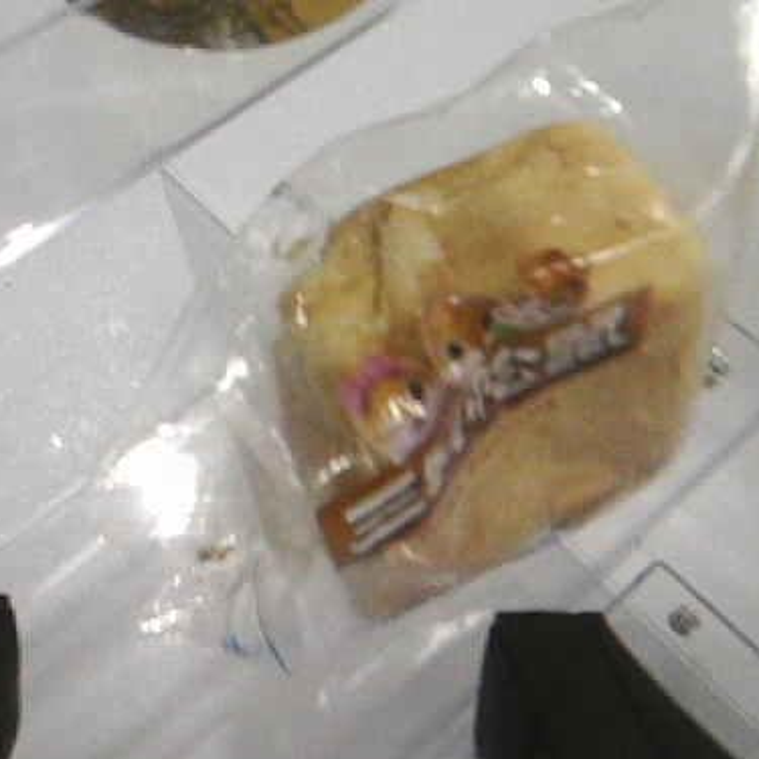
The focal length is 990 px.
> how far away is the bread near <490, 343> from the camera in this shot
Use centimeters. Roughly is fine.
15 cm.
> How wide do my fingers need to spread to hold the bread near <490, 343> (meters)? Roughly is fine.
0.07 m.
